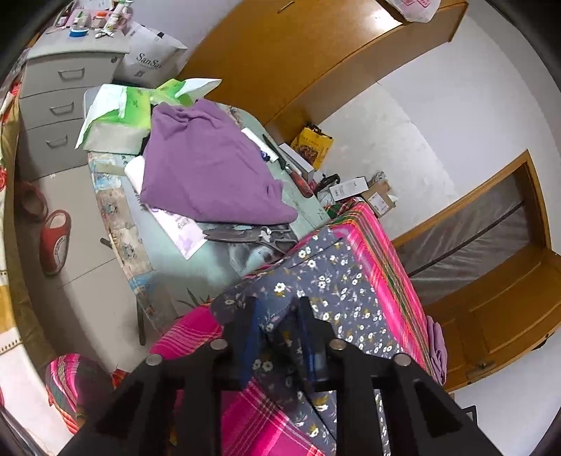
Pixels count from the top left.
### Which is more close to camera, point (x=171, y=306) or point (x=443, y=169)?
A: point (x=443, y=169) B: point (x=171, y=306)
B

### Distance of point (x=150, y=321) from the lens?
A: 0.090 m B: 0.185 m
B

### Which is closer to where the photo was taken from, point (x=178, y=234) or point (x=259, y=152)?
A: point (x=259, y=152) B: point (x=178, y=234)
B

### Find the depth of point (x=356, y=301).
A: 0.202 m B: 0.116 m
A

### Quick one: depth of point (x=131, y=96)?
A: 0.209 m B: 0.335 m
A

### Could you work out the distance between point (x=178, y=234) and point (x=150, y=321)?
A: 0.112 m B: 0.075 m
A

